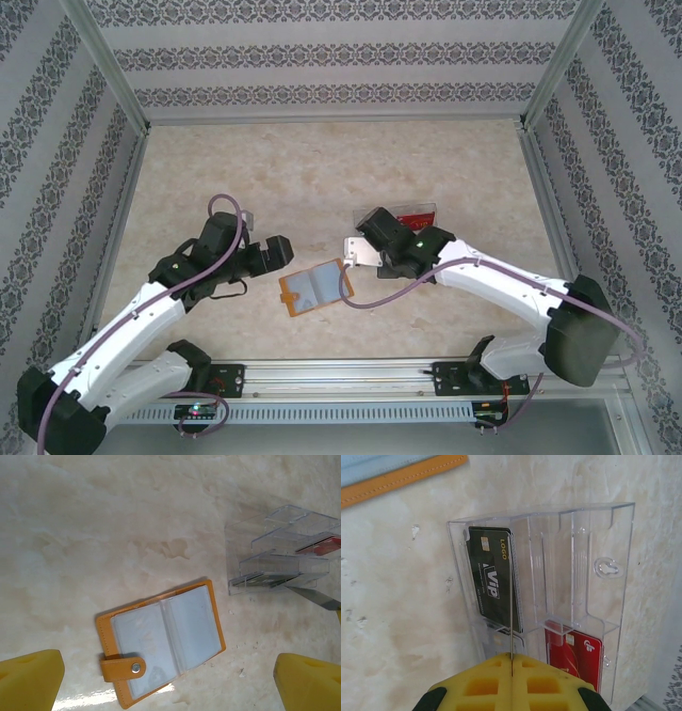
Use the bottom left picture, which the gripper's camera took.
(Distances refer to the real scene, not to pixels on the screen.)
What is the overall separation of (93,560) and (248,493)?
0.916 feet

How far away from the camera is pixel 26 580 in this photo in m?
0.188

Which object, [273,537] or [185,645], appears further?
[273,537]

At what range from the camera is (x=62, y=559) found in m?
0.204

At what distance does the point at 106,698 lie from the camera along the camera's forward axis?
218mm

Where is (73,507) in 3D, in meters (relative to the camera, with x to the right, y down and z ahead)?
(-0.098, -0.076, 0.212)

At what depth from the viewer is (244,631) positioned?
0.332 m

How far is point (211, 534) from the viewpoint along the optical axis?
0.307 m

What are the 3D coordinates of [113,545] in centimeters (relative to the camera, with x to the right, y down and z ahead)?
(-6.2, -4.1, 23.1)

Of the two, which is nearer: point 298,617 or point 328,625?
point 298,617

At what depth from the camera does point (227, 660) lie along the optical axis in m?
0.308

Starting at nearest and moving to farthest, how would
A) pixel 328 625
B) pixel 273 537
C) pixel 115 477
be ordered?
pixel 115 477, pixel 273 537, pixel 328 625

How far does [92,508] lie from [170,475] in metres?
0.116

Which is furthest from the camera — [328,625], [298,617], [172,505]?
[328,625]

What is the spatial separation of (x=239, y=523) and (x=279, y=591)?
0.484 feet

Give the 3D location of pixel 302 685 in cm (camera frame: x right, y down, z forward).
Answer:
(4.8, 3.7, 7.7)

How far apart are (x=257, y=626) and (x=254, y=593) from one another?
0.054 meters

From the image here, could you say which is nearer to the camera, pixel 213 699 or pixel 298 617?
pixel 213 699

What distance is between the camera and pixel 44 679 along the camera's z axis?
8.0cm

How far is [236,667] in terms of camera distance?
0.318 metres

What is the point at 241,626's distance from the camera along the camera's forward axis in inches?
12.91

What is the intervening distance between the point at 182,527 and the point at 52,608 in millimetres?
179

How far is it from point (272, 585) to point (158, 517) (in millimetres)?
220
